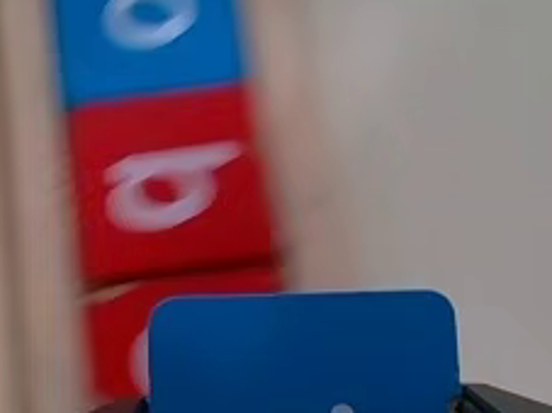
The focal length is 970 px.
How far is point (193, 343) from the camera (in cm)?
9.9
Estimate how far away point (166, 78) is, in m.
0.17
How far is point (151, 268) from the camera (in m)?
0.16
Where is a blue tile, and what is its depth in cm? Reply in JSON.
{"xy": [142, 10], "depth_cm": 17.5}
